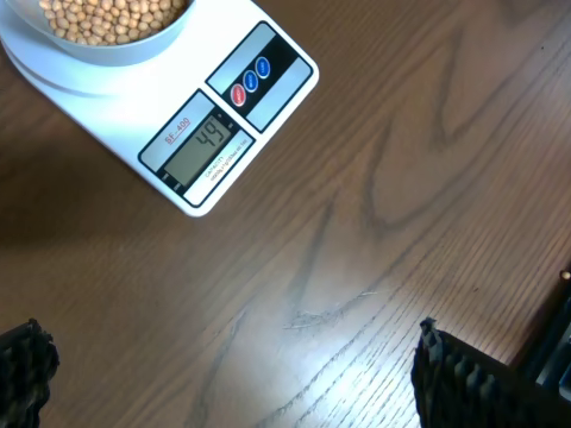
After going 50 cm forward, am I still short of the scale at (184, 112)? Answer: no
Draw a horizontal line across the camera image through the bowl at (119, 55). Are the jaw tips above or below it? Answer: below
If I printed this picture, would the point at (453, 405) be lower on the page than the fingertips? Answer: yes
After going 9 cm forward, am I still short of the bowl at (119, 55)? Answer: yes
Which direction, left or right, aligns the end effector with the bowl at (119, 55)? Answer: left
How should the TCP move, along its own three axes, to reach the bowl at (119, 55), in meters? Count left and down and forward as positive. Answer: 0.068, -0.057, 0.169
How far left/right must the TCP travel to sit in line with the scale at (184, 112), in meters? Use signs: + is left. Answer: 0.036
